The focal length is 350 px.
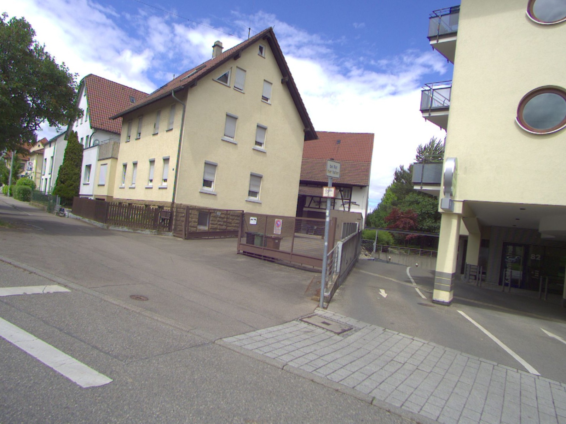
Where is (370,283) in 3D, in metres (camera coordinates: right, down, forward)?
(3.23, 2.55, 13.01)

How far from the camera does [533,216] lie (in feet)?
42.0

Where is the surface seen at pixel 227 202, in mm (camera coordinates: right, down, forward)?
(-3290, -503, 20441)

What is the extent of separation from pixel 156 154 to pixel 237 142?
489 cm

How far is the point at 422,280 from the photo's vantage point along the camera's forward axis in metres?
17.0

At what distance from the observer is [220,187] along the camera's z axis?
20035 millimetres

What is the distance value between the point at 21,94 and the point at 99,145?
17.4 metres

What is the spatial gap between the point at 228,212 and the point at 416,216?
68.5 ft

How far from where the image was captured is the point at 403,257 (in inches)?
1226

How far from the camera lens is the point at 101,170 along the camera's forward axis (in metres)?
26.9

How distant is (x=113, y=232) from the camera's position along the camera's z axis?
54.2 ft

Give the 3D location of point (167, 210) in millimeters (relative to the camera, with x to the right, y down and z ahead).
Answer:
(-6076, -72, 18121)

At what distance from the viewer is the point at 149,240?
15332 millimetres

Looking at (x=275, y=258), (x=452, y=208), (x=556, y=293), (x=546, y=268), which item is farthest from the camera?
(x=546, y=268)

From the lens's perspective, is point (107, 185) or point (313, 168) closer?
point (107, 185)

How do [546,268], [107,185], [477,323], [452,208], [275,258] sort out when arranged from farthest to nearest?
[107,185] > [546,268] > [275,258] > [452,208] > [477,323]

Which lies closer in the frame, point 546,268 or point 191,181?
point 191,181

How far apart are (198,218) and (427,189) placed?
11604mm

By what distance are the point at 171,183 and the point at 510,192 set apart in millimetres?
15329

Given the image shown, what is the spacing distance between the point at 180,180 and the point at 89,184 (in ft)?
48.4

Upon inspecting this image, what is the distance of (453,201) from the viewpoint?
982 centimetres

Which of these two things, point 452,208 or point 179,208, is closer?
point 452,208

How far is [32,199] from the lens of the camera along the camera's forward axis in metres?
35.8
